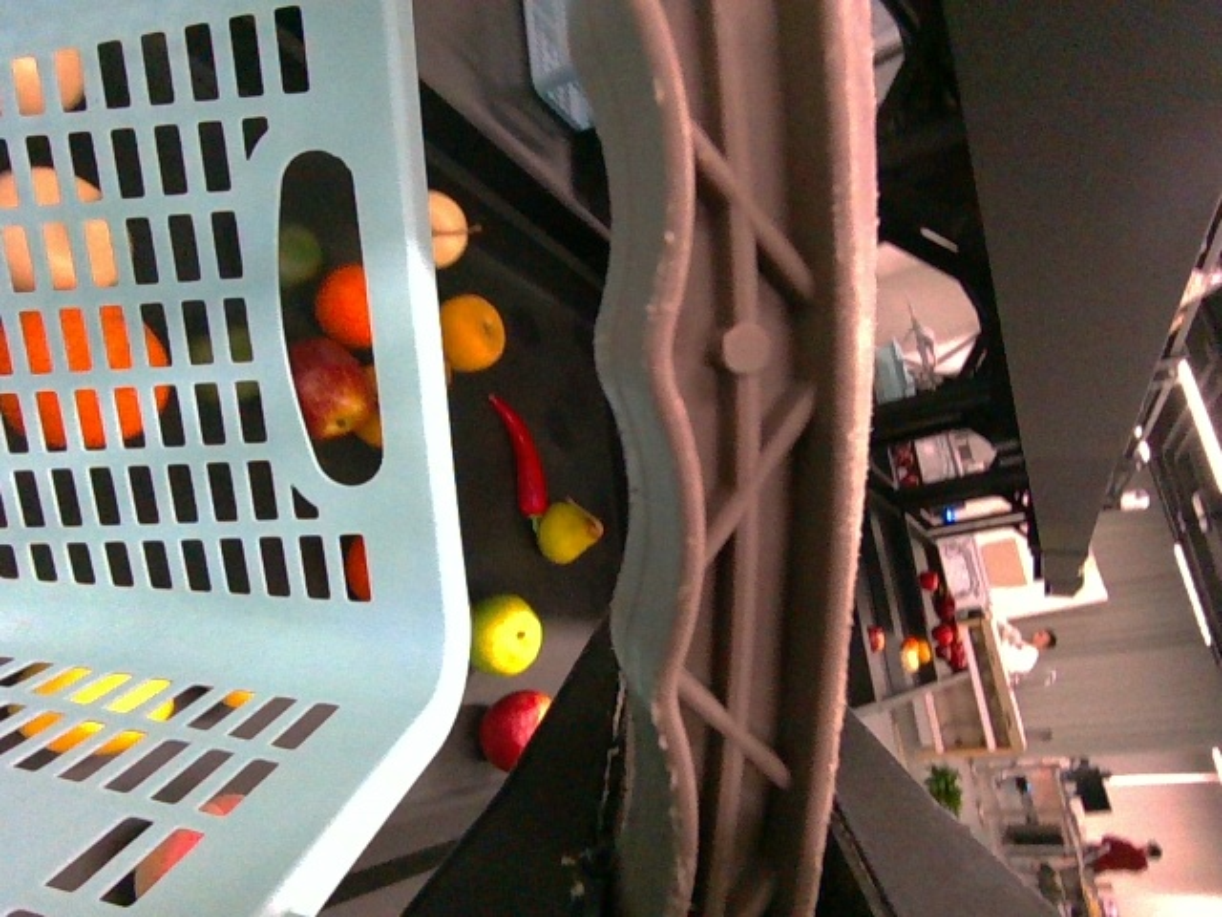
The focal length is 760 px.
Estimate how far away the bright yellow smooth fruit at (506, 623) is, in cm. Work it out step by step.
Actual size ≈ 7.7 cm
Endpoints: (506, 595), (506, 675)
Apparent size = 675 - 595 = 80 px
Depth = focal length × actual size / apparent size = 760 × 7.7 / 80 = 73.2 cm
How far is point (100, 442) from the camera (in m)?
0.266
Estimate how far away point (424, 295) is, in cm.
21.6
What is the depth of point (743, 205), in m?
0.062
